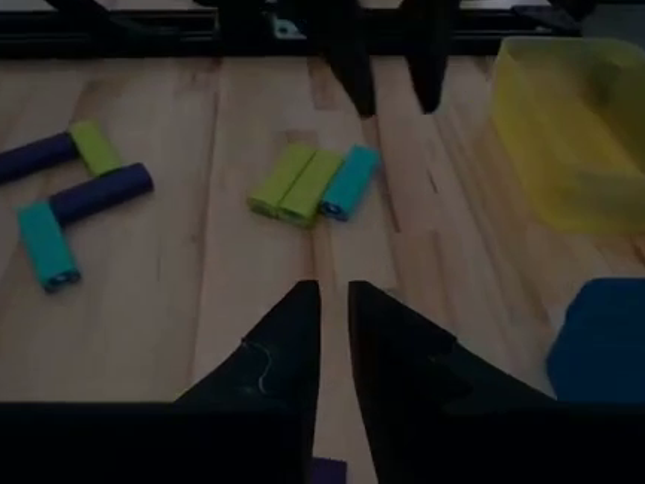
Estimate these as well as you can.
If the end effector travels 39 cm straight along where it's pointed, does it stop short of the purple block @ (125, 183)? (yes/no)
no
Check: the purple block @ (125, 183) lies to the left of the end effector? (yes/no)
yes
